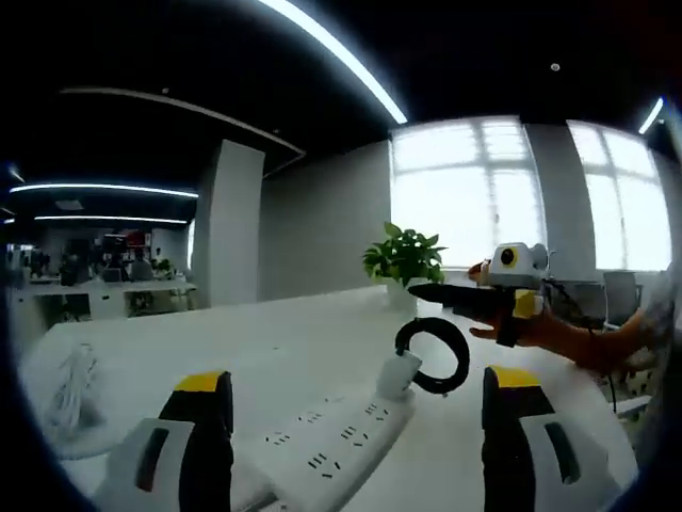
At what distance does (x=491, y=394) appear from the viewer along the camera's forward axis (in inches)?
2.64

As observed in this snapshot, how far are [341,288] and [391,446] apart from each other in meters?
2.640

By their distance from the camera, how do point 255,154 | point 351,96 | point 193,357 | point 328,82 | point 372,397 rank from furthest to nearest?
point 255,154 > point 351,96 > point 328,82 > point 193,357 > point 372,397

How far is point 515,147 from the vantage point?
5.619 ft

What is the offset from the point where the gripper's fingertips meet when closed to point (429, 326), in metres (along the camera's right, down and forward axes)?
(0.081, 0.006, 0.087)

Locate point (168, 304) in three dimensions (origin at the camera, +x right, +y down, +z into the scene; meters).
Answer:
(-3.196, 0.607, 2.955)

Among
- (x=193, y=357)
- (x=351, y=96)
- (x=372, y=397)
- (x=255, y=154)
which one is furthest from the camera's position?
(x=255, y=154)

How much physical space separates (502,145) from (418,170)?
3.543ft

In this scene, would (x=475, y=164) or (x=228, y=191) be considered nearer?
(x=475, y=164)

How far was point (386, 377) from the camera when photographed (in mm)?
226

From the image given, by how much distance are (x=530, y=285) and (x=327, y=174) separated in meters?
3.034

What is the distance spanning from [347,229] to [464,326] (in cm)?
227.9

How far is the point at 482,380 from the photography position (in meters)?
0.277

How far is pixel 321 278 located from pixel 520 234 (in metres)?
2.464

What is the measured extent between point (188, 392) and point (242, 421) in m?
0.185

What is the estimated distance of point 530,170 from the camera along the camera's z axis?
165.7cm

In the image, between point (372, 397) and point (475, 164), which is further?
point (475, 164)

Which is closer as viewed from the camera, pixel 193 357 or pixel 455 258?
pixel 193 357

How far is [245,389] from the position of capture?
266mm

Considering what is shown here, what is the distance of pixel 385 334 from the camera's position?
0.561 m

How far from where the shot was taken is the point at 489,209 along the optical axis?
78.01 inches

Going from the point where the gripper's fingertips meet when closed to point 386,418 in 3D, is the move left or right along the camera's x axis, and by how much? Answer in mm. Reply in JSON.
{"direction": "right", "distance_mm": 38}

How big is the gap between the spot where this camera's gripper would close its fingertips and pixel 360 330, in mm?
492

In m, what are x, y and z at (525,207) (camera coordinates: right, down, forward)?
(1.791, -0.640, 1.745)

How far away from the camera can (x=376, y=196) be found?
8.350 ft

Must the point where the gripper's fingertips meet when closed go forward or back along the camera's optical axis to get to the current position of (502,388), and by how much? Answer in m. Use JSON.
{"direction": "back", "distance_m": 0.061}

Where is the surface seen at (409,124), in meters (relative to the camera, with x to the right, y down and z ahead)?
(0.725, -1.815, 2.330)
